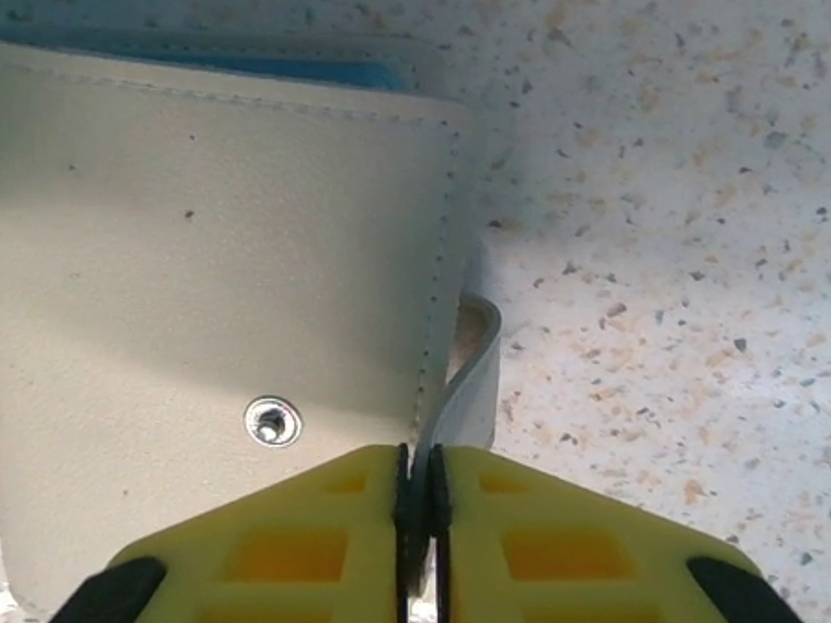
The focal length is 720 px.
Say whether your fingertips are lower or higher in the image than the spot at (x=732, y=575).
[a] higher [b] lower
a
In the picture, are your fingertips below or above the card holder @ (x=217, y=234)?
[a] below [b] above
a
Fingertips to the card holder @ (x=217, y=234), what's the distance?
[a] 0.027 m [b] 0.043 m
b
